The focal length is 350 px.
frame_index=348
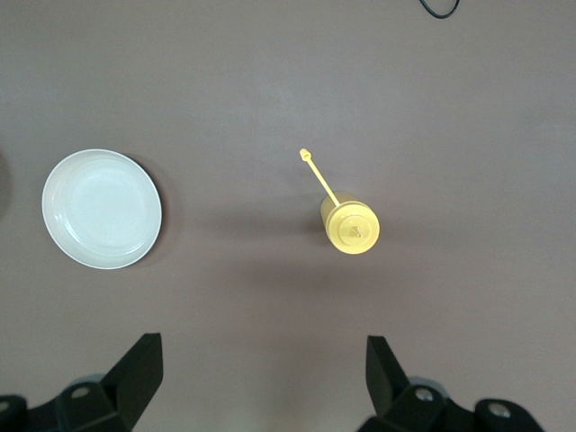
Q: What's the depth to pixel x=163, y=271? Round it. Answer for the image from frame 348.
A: Roughly 60 cm.
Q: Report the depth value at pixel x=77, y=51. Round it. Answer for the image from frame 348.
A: Roughly 55 cm.
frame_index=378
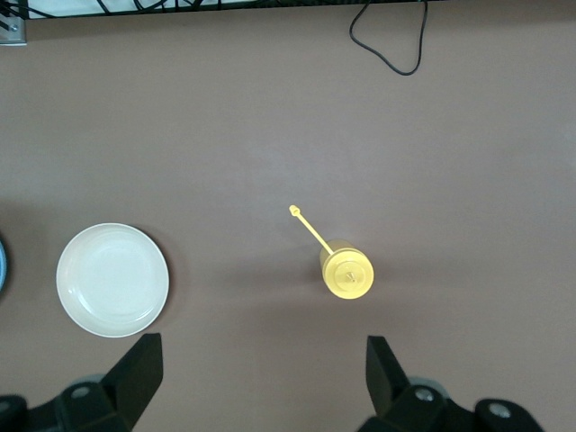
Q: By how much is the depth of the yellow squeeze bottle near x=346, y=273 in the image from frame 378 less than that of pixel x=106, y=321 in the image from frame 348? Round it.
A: 19 cm.
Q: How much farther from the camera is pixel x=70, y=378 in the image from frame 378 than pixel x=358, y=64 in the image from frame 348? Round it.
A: 9 cm.
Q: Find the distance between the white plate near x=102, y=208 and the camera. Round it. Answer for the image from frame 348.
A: Roughly 58 cm.
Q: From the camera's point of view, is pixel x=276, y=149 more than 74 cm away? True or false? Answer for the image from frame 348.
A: False.
